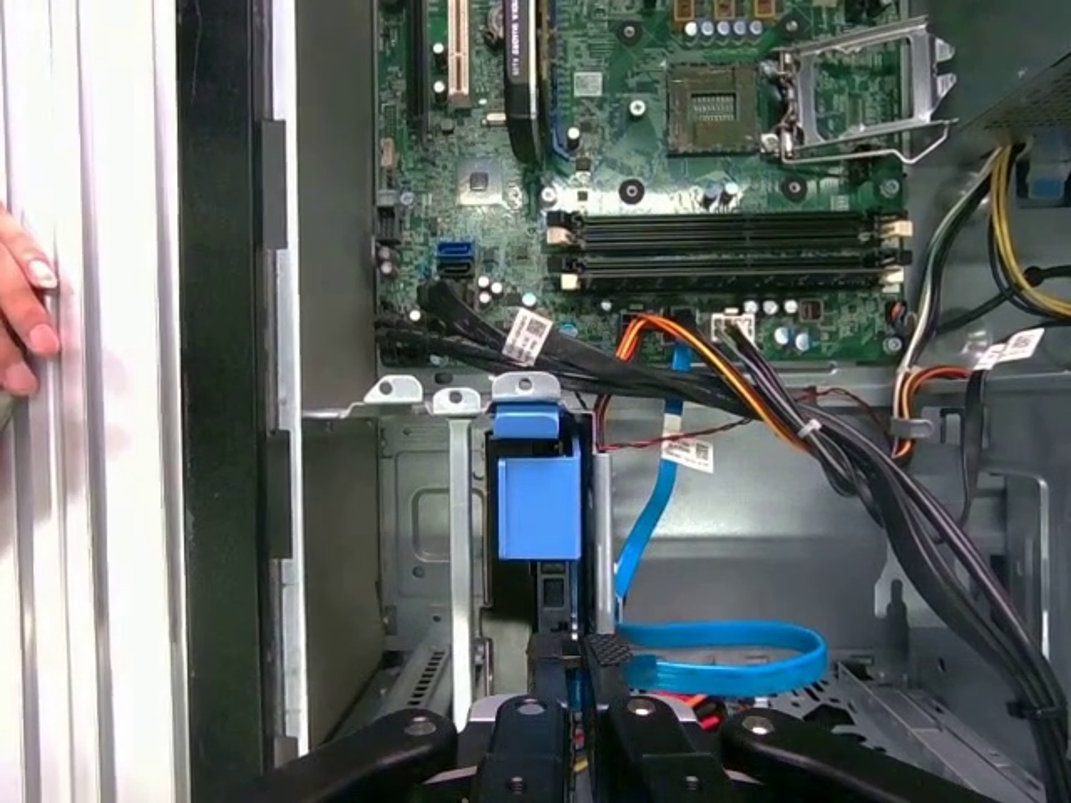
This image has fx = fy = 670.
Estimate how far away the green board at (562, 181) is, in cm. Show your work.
Actual size ≈ 24.2 cm
Edges: (380, 181), (901, 181)
Size in pixels = 901 - 380 = 521 px
Depth = focal length · actual size / size in pixels = 670 · 24.2 / 521 = 31.1 cm
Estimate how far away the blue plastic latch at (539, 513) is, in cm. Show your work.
Actual size ≈ 2.6 cm
Edges: (539, 457), (539, 559)
Size in pixels = 559 - 457 = 102 px
Depth = focal length · actual size / size in pixels = 670 · 2.6 / 102 = 17.1 cm
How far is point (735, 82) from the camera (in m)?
0.305
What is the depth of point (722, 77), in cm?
30.6
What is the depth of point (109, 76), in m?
0.341
